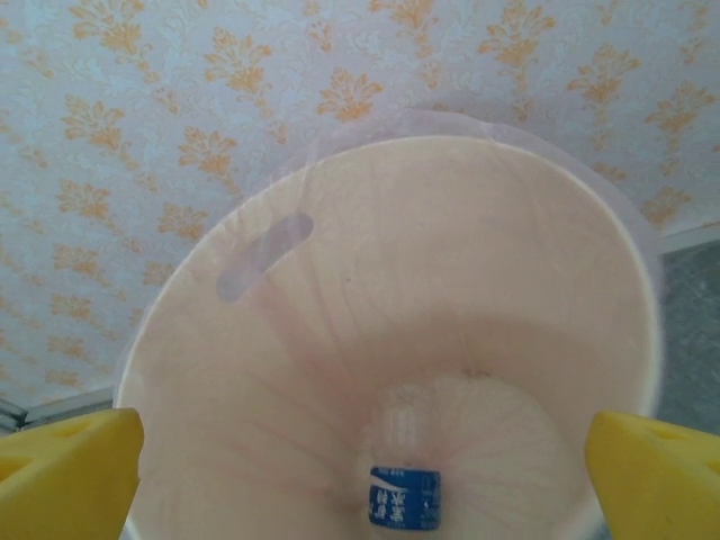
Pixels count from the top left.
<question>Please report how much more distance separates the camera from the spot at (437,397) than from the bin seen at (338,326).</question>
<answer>about 73 millimeters</answer>
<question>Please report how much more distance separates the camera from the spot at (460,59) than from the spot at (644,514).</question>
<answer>about 284 millimeters</answer>
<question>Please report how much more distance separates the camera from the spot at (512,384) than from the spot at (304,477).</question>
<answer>about 82 millimeters</answer>
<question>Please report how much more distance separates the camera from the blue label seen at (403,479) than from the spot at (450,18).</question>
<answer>about 79 millimeters</answer>
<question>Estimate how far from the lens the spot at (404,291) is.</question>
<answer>about 395 millimeters</answer>
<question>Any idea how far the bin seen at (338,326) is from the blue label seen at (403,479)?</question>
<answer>about 161 millimeters</answer>
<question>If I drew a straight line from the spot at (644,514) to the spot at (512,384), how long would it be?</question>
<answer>about 395 millimeters</answer>
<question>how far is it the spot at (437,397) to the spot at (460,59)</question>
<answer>about 330 millimeters</answer>
